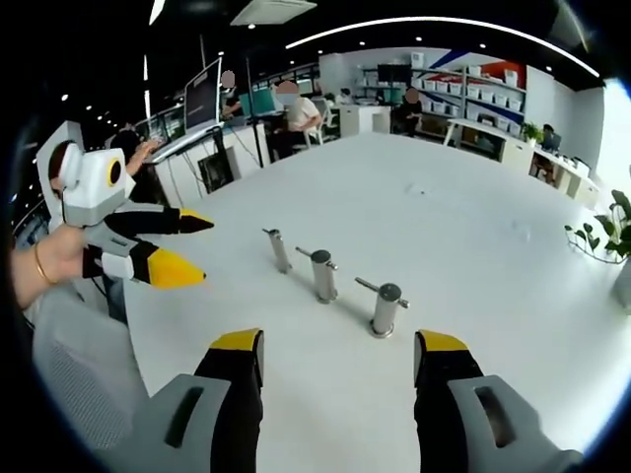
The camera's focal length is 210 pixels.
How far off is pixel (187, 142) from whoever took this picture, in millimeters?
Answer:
457 mm
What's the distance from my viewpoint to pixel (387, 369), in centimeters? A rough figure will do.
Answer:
16 cm
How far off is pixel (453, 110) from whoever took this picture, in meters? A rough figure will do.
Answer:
3.39 m
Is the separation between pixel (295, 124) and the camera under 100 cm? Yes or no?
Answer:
no
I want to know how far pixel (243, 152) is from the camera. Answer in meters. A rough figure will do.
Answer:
1.83 m
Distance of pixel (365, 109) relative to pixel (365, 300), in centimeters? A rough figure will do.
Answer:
347 cm
